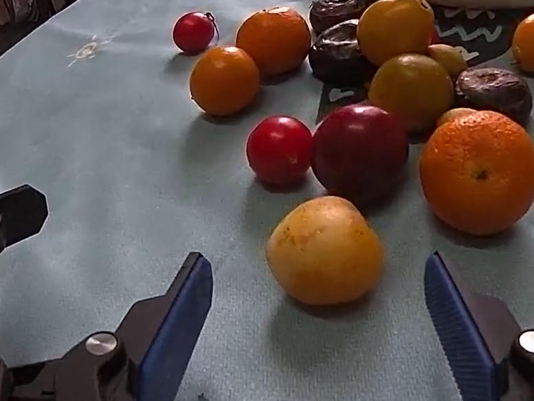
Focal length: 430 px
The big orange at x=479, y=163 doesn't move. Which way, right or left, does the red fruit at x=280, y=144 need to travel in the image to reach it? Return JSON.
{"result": "right"}

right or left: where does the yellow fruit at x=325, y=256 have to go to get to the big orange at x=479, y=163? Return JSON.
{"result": "right"}

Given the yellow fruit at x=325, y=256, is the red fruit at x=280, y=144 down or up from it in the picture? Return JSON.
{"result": "up"}

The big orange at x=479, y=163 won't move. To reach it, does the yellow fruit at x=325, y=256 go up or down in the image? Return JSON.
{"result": "up"}

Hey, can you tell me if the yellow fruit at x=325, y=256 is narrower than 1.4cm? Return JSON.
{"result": false}

